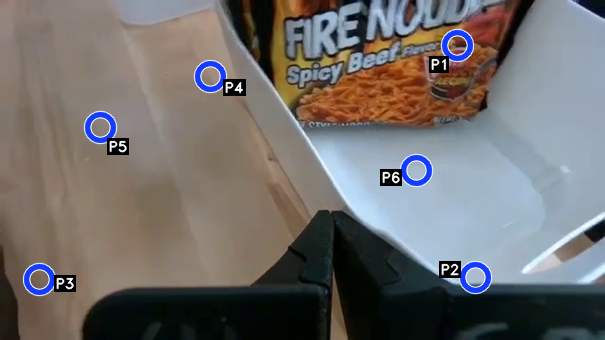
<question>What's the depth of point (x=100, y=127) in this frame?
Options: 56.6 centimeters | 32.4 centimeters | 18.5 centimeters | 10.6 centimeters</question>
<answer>18.5 centimeters</answer>
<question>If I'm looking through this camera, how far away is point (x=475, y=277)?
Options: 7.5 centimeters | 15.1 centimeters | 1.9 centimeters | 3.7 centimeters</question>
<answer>15.1 centimeters</answer>
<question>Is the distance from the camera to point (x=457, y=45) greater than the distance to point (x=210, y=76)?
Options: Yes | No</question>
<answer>No</answer>
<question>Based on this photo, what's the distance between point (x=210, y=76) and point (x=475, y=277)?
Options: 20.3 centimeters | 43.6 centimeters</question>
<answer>20.3 centimeters</answer>
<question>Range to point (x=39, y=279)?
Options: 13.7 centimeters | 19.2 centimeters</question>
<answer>13.7 centimeters</answer>
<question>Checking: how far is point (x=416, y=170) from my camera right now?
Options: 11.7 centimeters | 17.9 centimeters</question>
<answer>17.9 centimeters</answer>
